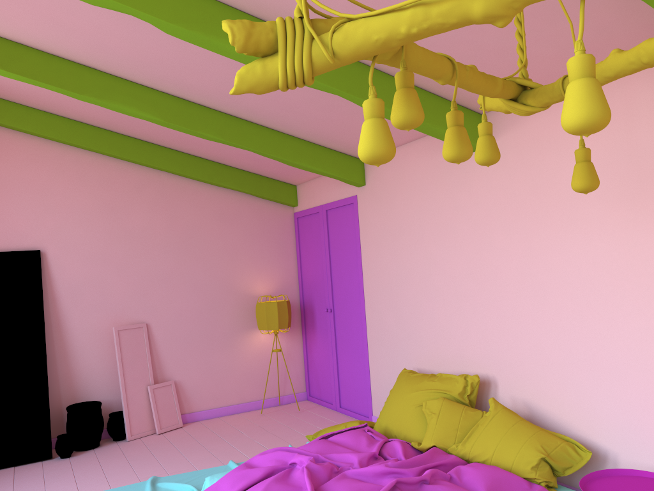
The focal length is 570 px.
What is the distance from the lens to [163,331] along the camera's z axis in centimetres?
691

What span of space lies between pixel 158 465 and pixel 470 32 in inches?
183

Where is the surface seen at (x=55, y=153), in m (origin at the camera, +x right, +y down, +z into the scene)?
(-3.10, -1.13, 6.46)

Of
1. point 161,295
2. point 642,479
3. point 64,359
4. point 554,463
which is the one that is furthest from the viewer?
point 161,295

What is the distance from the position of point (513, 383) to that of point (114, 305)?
456cm

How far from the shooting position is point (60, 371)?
250 inches

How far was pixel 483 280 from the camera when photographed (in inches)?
185

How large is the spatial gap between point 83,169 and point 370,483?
16.1ft

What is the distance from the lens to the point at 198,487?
4.80 meters

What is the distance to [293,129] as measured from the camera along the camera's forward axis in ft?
18.5

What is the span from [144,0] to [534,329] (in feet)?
11.4

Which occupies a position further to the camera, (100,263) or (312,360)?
(312,360)

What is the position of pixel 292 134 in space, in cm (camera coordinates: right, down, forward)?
(-36, -120, 578)

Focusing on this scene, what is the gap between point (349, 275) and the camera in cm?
664

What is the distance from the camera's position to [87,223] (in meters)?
6.58

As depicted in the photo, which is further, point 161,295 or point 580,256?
point 161,295

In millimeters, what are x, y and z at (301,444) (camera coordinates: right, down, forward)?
(-258, 1966, 5787)

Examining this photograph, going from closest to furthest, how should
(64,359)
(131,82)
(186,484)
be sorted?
(186,484)
(131,82)
(64,359)

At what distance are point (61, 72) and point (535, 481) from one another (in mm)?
4843

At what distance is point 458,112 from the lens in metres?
1.88

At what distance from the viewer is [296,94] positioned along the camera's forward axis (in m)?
4.81

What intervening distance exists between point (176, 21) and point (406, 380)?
3430mm

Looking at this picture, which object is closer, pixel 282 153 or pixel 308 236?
pixel 282 153
